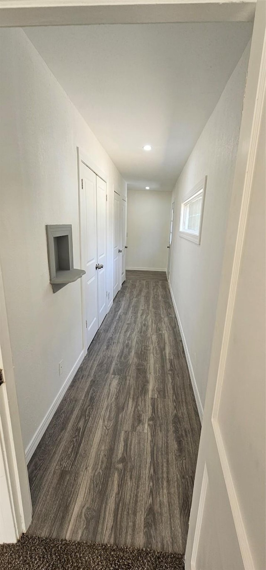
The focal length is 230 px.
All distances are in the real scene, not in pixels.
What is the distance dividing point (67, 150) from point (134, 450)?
227cm

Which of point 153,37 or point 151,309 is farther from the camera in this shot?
point 151,309

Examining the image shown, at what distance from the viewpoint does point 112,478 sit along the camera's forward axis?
4.54ft

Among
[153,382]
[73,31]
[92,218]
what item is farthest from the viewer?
[92,218]

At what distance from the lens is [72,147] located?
196 cm

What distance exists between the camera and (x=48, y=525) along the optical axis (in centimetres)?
116

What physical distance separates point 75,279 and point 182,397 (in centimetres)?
139

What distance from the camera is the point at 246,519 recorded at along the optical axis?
482mm

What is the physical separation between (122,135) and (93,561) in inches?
125

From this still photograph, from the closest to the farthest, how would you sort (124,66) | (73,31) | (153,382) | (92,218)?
1. (73,31)
2. (124,66)
3. (153,382)
4. (92,218)

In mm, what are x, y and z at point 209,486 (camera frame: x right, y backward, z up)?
(250, -759, -657)

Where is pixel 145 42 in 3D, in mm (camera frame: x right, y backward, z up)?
(65, -1196, 1245)

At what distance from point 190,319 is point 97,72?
2.15 metres

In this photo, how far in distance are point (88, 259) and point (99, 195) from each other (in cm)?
91

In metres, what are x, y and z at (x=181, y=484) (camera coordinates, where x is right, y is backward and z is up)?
(0.29, -1.37, -1.17)

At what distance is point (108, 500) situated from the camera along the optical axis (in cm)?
128

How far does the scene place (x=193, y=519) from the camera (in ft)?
3.06

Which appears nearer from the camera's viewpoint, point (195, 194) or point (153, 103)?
point (153, 103)

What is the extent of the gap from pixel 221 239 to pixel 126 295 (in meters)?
3.45

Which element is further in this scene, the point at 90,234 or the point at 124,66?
the point at 90,234

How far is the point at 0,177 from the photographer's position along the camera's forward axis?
107 centimetres

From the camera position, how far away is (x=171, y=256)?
5.45m

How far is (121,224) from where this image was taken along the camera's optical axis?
194 inches
